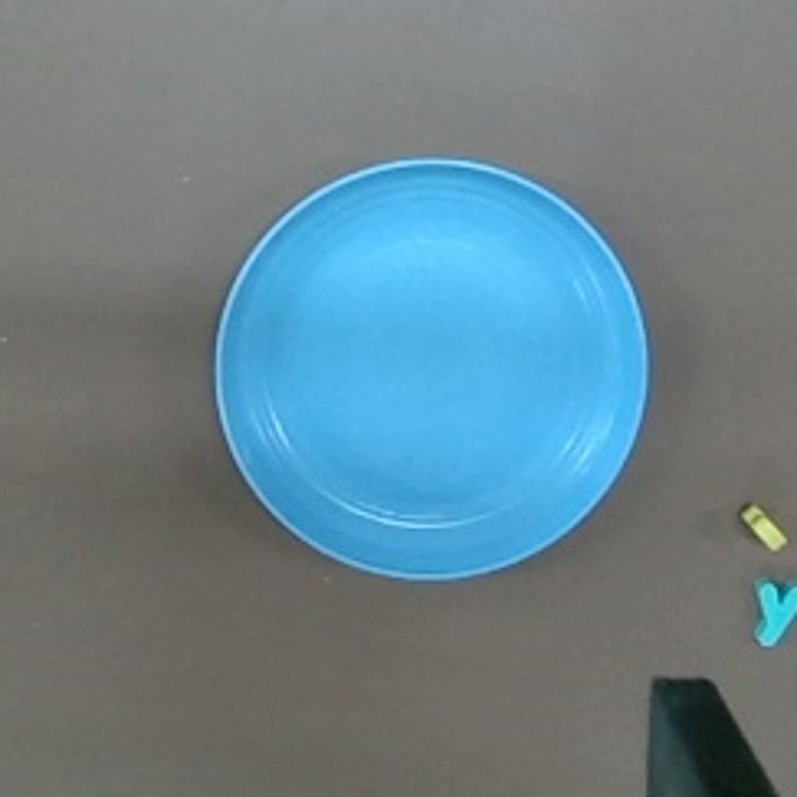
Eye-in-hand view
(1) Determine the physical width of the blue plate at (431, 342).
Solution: I'd say 8 inches.
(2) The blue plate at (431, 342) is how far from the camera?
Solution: Looks like 24 inches.
